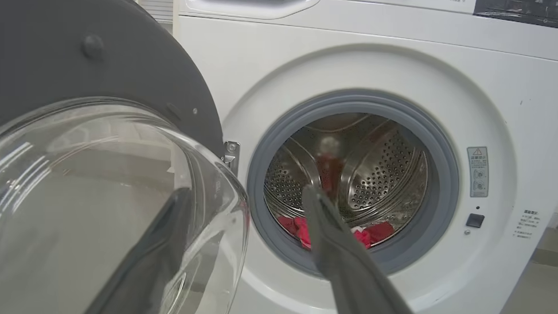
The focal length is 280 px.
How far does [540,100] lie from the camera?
40.5cm

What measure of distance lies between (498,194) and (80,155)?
561 mm

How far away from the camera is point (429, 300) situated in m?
0.51

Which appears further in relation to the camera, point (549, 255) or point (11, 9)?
point (549, 255)

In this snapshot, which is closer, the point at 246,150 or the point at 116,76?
the point at 116,76

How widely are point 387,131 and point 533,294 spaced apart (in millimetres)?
952

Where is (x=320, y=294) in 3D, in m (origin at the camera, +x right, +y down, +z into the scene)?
(0.080, 0.270, 0.540)

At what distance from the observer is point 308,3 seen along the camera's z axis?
398 mm

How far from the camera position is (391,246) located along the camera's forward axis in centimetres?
54.3

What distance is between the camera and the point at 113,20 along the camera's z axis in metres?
0.19

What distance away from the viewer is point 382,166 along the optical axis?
81.3 centimetres

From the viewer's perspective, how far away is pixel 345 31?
15.85 inches

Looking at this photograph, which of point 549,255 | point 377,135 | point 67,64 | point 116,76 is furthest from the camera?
point 549,255

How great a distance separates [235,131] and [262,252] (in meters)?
0.24

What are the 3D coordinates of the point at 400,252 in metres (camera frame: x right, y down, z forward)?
(0.215, 0.172, 0.512)

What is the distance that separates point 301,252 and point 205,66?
0.39 metres

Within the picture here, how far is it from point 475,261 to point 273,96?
0.43m

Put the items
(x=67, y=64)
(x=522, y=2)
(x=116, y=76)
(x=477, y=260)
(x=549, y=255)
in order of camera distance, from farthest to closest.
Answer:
(x=549, y=255) > (x=477, y=260) > (x=522, y=2) > (x=116, y=76) > (x=67, y=64)

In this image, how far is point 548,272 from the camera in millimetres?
1269

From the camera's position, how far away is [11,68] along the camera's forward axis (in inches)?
5.34

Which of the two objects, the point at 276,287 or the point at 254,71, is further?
the point at 276,287

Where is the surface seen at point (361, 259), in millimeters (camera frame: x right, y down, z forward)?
(21, 27, 73)

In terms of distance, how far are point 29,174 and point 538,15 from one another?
567mm
